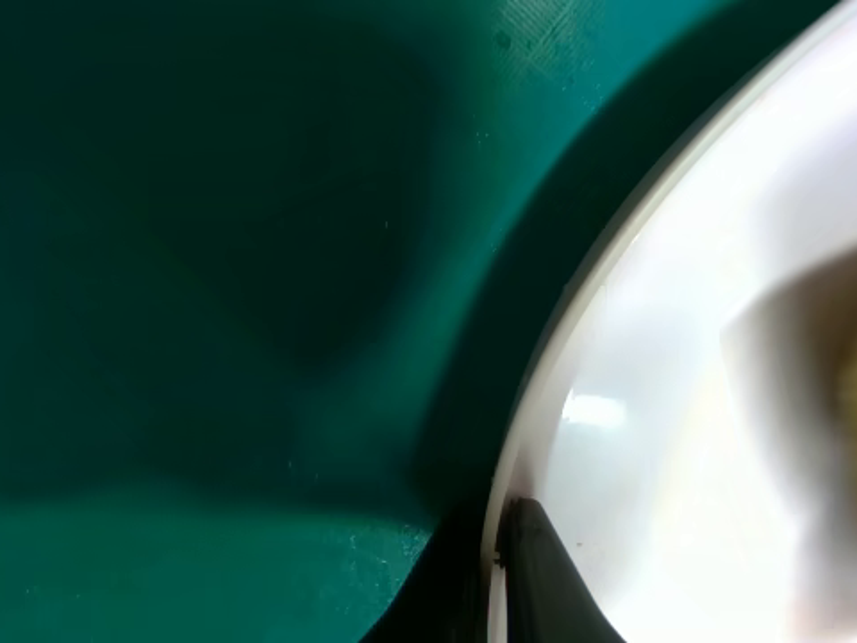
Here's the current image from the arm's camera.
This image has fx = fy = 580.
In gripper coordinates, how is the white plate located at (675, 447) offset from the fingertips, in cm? right: 3.1, up: 1.2, forward: 0.6
